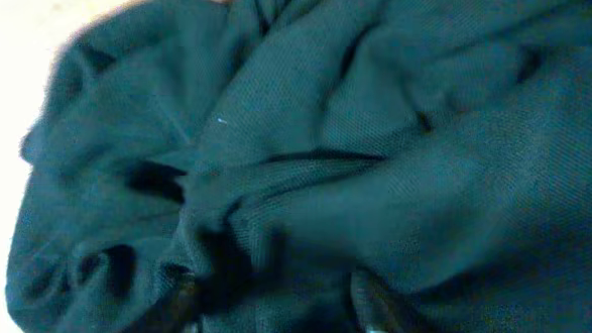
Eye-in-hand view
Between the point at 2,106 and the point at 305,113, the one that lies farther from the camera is the point at 2,106.
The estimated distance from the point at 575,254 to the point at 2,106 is 235 mm.
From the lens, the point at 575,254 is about 92 mm away.
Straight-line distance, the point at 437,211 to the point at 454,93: 38 mm.
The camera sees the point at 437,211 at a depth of 96 mm.
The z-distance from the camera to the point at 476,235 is 95 mm.
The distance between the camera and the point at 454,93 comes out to 104 mm.
